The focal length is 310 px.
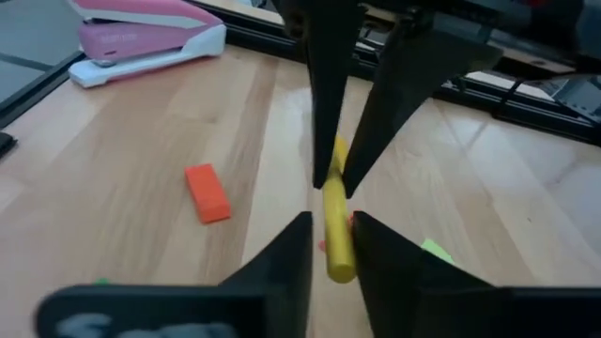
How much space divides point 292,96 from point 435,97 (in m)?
0.234

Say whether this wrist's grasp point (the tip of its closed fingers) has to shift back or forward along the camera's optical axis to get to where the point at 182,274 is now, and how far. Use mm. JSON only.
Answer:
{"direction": "forward", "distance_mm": 64}

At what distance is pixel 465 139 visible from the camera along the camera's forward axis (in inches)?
15.11

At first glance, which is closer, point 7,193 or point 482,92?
point 7,193

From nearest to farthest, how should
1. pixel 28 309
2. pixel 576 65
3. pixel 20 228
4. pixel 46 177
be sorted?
pixel 576 65 → pixel 28 309 → pixel 20 228 → pixel 46 177

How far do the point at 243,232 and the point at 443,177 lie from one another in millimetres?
216

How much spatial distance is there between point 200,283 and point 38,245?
8.9cm

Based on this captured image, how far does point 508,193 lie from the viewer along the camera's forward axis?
0.320 m

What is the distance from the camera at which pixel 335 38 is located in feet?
0.357

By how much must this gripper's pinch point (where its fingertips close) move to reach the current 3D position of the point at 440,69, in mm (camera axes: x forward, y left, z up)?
(2, -41, 56)

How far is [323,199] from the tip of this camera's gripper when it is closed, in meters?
0.017

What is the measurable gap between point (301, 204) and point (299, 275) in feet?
0.562

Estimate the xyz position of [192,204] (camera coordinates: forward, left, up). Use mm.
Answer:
(209, 76, -23)

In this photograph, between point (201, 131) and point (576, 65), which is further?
point (201, 131)

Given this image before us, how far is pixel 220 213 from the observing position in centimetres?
20.7

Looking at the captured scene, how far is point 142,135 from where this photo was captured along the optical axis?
24.4 centimetres

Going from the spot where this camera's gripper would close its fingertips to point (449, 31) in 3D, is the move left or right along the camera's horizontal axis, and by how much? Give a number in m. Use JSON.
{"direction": "right", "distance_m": 0.040}

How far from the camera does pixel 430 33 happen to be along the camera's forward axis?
104 millimetres

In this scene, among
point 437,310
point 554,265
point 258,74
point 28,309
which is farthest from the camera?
point 258,74

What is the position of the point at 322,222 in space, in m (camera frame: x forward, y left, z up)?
(0.228, -0.016, -0.038)

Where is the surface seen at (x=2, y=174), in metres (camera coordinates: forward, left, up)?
(0.189, 0.187, -0.002)

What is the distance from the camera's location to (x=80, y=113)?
0.244 meters

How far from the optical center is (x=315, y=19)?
10.5cm

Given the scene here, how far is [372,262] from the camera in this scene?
8.2cm

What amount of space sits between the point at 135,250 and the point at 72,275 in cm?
3.1

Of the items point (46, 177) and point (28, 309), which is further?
point (46, 177)

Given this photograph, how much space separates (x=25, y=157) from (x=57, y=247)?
0.263ft
